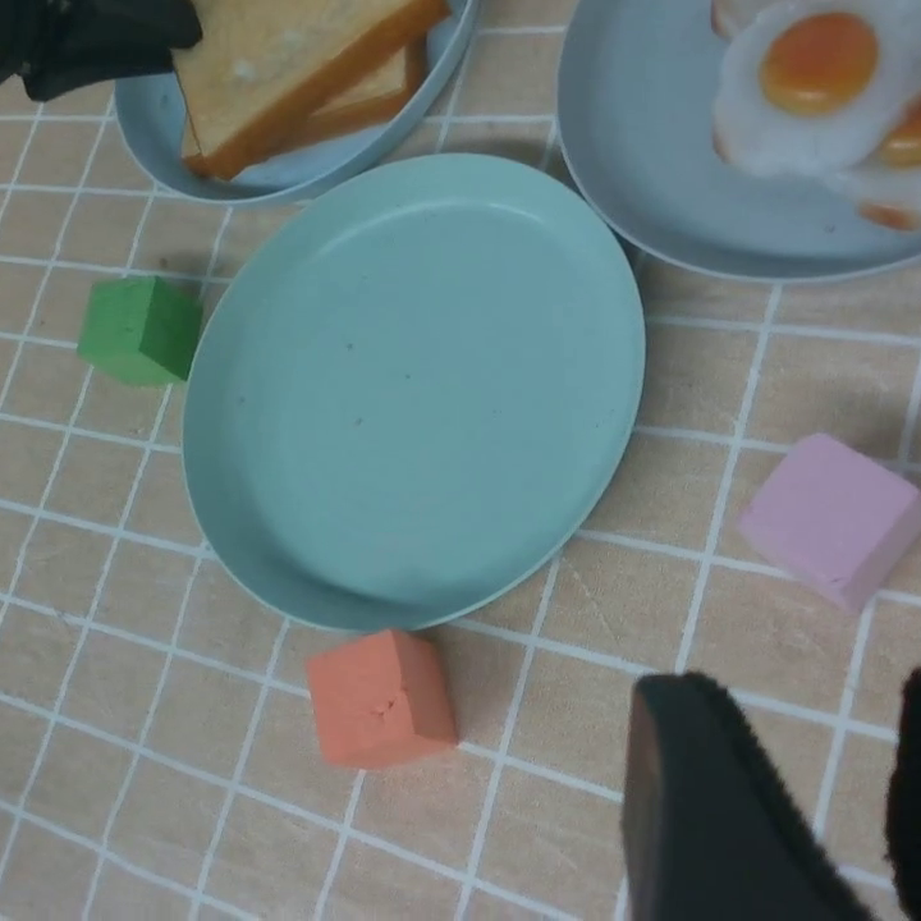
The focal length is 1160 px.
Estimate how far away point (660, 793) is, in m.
0.091
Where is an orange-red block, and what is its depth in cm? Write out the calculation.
Location: (383, 711)
Edge pixels: (315, 715), (445, 685)
Size in the image = √((445 - 315)² + (715 - 685)²) = 133 px
Real size ≈ 4.6 cm
Distance = focal length · real size / size in the image = 1160 · 4.6 / 133 = 40.1 cm
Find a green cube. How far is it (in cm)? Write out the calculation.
Location: (143, 317)
Edge pixels: (85, 316), (197, 344)
Size in the image = √((197 - 85)² + (344 - 316)²) = 115 px
Real size ≈ 4.8 cm
Distance = focal length · real size / size in the image = 1160 · 4.8 / 115 = 48.4 cm
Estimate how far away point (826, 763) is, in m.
0.334
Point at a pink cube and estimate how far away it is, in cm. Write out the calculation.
Location: (832, 522)
Edge pixels: (772, 475), (896, 561)
Size in the image = √((896 - 772)² + (561 - 475)²) = 151 px
Real size ≈ 4.1 cm
Distance = focal length · real size / size in the image = 1160 · 4.1 / 151 = 31.5 cm
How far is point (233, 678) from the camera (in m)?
0.440
